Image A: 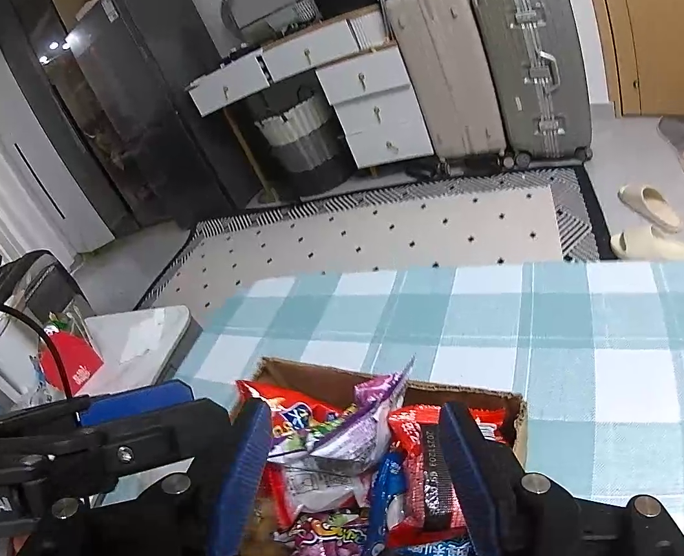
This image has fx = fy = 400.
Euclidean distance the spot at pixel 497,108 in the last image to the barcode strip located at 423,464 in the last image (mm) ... 1468
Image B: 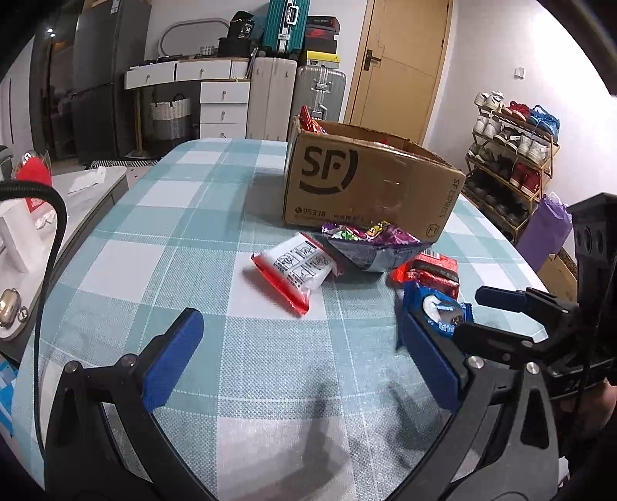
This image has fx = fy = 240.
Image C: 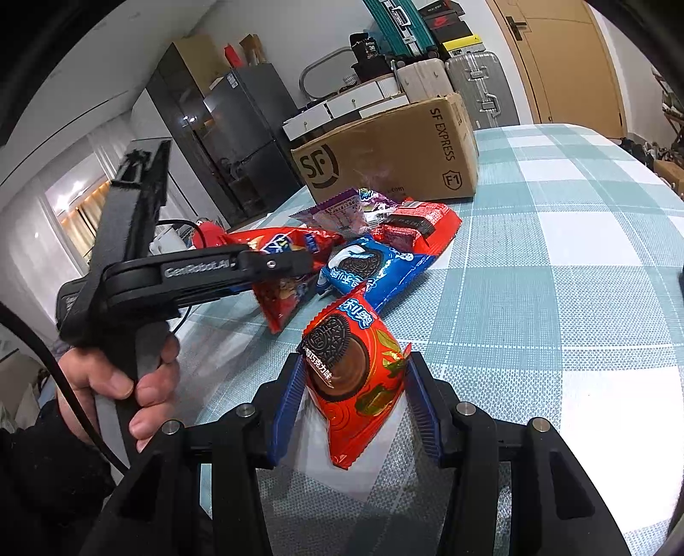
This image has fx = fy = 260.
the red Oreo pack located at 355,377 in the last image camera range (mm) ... 111
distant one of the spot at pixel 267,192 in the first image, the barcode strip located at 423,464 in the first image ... spot at pixel 267,192 in the first image
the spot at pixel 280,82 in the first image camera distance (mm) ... 1789
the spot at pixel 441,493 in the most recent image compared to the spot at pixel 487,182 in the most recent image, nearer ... spot at pixel 441,493 in the most recent image
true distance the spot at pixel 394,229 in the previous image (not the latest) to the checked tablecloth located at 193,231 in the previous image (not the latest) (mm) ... 202
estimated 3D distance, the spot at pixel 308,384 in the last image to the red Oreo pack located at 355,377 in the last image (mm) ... 26
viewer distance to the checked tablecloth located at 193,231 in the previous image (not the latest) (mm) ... 237
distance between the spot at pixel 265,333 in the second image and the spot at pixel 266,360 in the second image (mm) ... 22
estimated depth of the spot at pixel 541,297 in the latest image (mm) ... 121
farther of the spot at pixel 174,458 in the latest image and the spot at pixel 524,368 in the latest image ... spot at pixel 524,368 in the latest image
